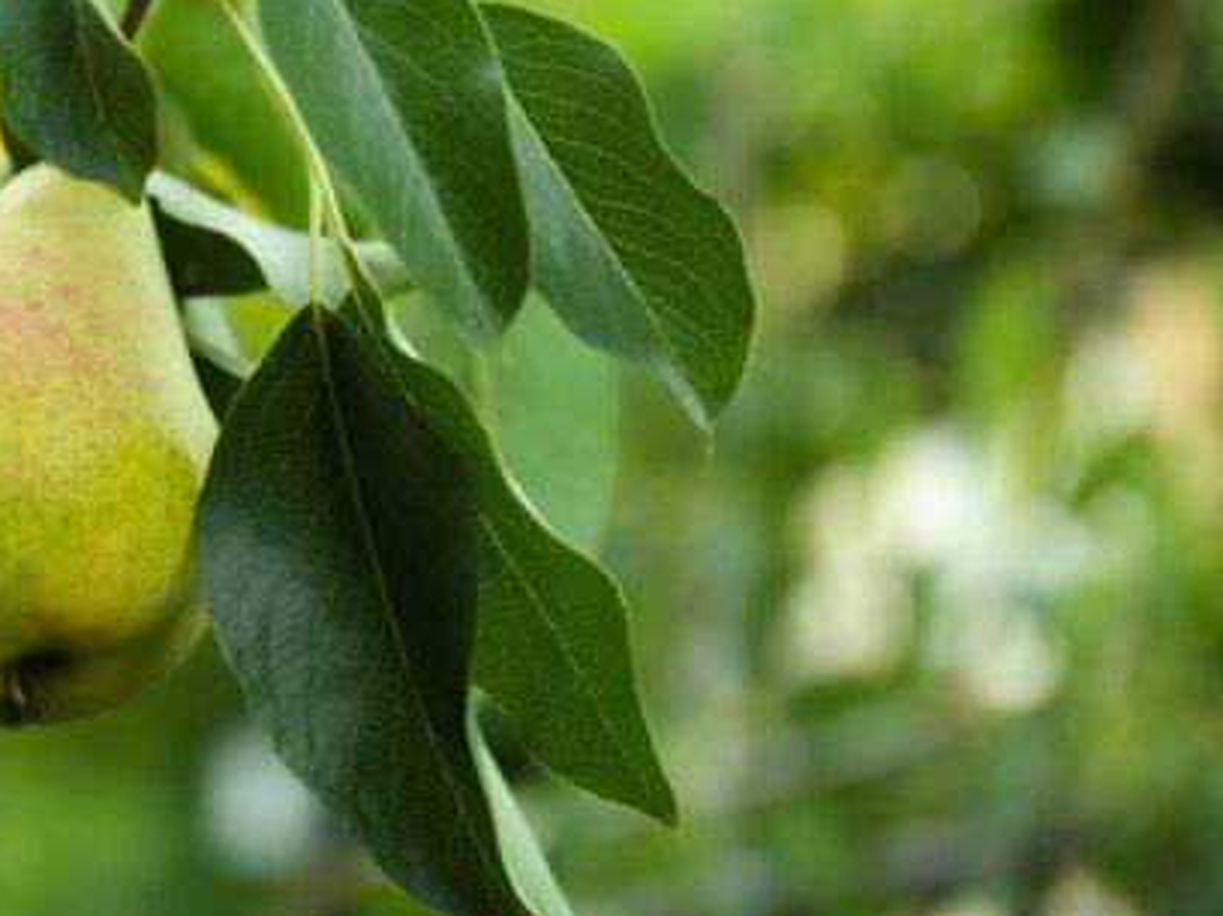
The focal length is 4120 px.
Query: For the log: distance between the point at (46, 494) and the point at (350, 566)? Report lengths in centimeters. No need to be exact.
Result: About 4cm
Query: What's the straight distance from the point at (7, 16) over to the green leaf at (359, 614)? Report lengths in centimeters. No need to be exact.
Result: About 10cm
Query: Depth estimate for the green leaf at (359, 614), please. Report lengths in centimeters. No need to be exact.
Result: About 58cm
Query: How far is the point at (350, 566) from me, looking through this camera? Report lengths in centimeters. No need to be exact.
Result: About 59cm
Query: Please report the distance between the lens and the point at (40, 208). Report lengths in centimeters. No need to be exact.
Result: About 64cm
